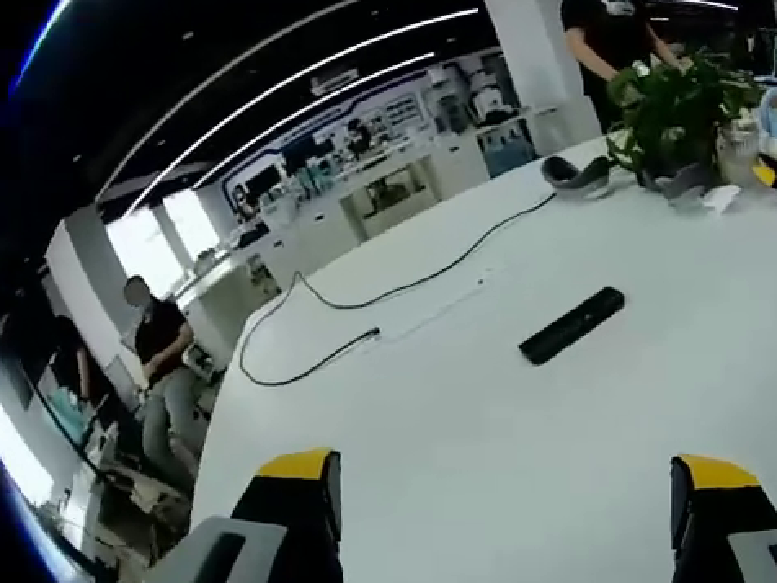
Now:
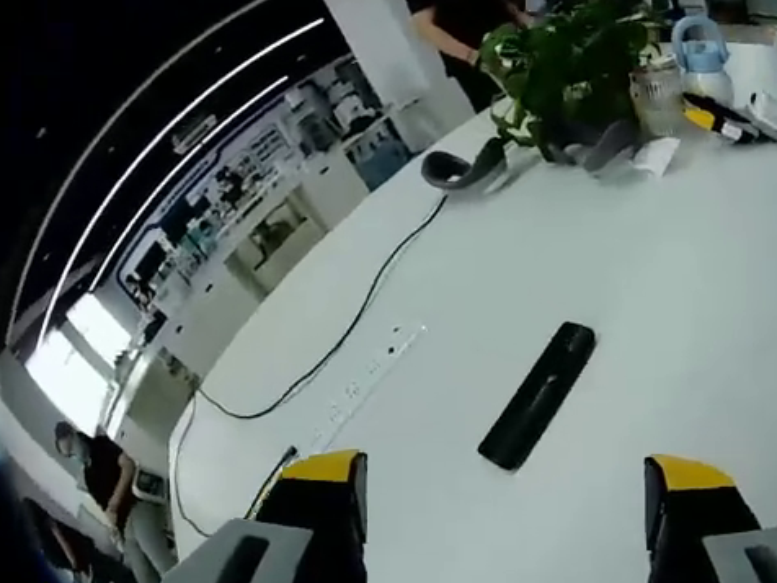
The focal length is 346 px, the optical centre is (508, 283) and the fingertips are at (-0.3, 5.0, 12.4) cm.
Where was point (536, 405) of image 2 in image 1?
[570, 330]
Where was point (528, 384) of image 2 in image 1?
[569, 316]
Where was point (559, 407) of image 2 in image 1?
[585, 336]
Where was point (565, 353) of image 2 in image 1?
[601, 305]
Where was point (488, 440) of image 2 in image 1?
[528, 342]
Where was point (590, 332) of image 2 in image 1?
[621, 296]
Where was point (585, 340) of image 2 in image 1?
[617, 301]
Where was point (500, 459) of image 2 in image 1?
[532, 356]
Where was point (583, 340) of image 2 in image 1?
[616, 301]
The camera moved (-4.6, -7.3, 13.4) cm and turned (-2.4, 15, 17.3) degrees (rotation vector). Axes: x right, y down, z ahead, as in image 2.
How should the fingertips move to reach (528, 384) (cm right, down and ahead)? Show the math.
In image 1: (569, 316)
Lens distortion: small
With the camera's turn undone = (569, 316) rotated by (2.4, -15, -17.3) degrees = (484, 295)
Shift in y = 295 - 384 = -89 px
Pixels from centre = 295 - 283 = 12 px
Depth = (focal length · move down - pixels from centre · move ahead) / shift = (346 · (-7.3) - 12 · 13.4) / (-89) = (-2525.8 - 160.8) / (-89) = -2686.6 / (-89) = 30.2 cm
Right of the camera ≈ 1.7 cm
Down from the camera ≈ 9.1 cm
Offset = (right, down, depth) - fingertips = (1.7, 9.1, 30.2) - (-0.3, 5.0, 12.4) = (2.0, 4.1, 17.8) cm
Between the fingers? no
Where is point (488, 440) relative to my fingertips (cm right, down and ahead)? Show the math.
In image 1: (528, 342)
Lens distortion: too large to triangulate
Depth ≈ 27.2 cm
Right of the camera ≈ -1.7 cm
Down from the camera ≈ 13.3 cm
Offset = (right, down, depth) - fingertips = (-1.7, 13.3, 27.2) - (-0.3, 5.0, 12.4) = (-1.4, 8.3, 14.8) cm
Between the fingers? no
